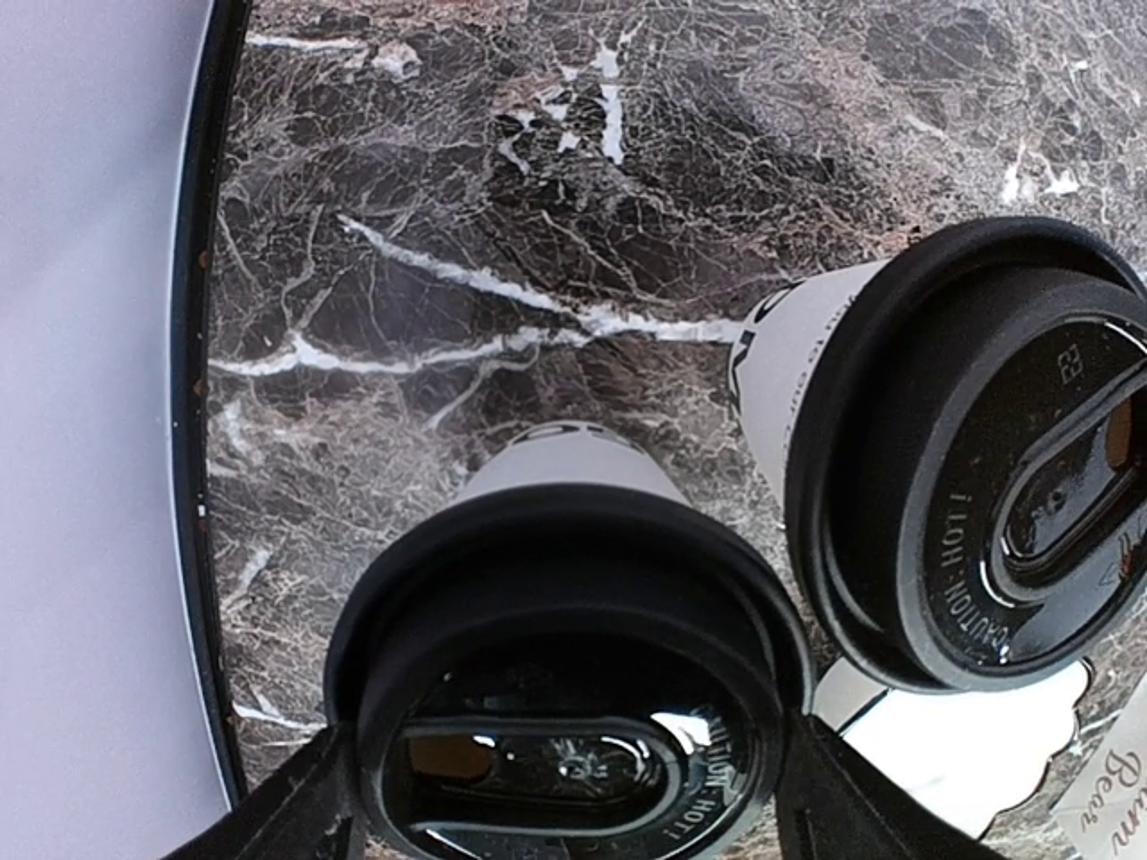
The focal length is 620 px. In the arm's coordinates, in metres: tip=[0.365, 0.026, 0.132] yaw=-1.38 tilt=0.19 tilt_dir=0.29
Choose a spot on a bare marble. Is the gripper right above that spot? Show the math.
Bare marble: pixel (508, 215)
Going straight down, the gripper lands at: (573, 758)
Offset right in the image ≈ -0.019 m
Offset up in the image ≈ 0.098 m
Image right, in the arm's axes = (cos(yaw), sin(yaw)) = (cos(-1.38), sin(-1.38)) = (0.190, -0.982)
Image up, in the arm's axes = (-sin(yaw), cos(yaw)) = (0.982, 0.190)
Move = offset right × image right + offset up × image up = -0.019 × (0.190, -0.982) + 0.098 × (0.982, 0.190) = (0.093, 0.037) m
Goal = tip + move = (0.365, 0.026) + (0.093, 0.037) = (0.458, 0.063) m
Distance to move = √(0.093² + 0.037²) = 0.100 m
Lined up (within 0.02 m)? 0.100 ≥ 0.02, so no
